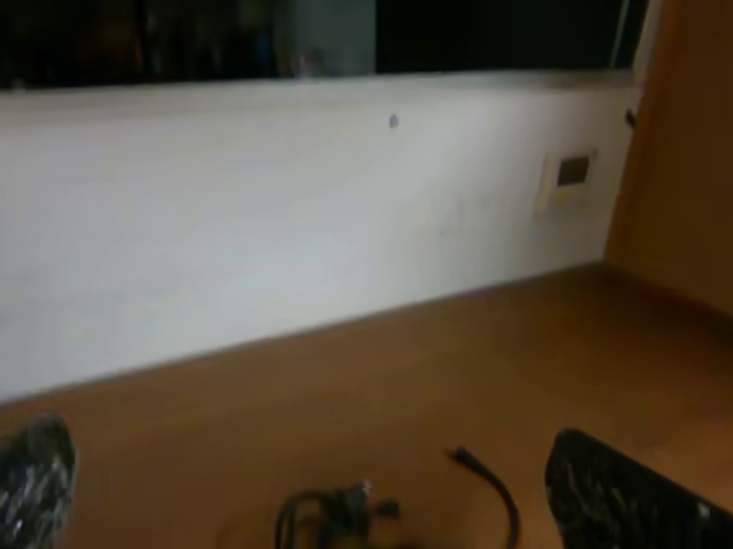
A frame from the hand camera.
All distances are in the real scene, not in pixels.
Prompt: Distance, pixel [190, 32] to pixel [255, 317]?
Response: approximately 0.415 m

Prompt: closer to camera: pixel [258, 188] or the small wall plate @ [574, 171]?
Response: pixel [258, 188]

Prompt: How far does the small wall plate @ [574, 171] sit from pixel [393, 75]?
Response: approximately 0.440 m

Prompt: I'm trying to figure out if pixel [290, 86] or pixel [255, 317] is closer to the camera. Which?
Response: pixel [290, 86]

Prompt: What's the distance to the white wall @ [138, 246] from the camera position?
Response: approximately 0.640 m

Prompt: Please estimate how far the white wall @ [138, 246] lies from pixel [290, 86].
Response: approximately 0.300 m

Prompt: Tell me how far into the scene pixel [75, 189] sits, measured from the camera.
Response: approximately 0.576 m

Prompt: Who is nearer to the camera, pixel [458, 226] or pixel [190, 32]?
Response: pixel [190, 32]

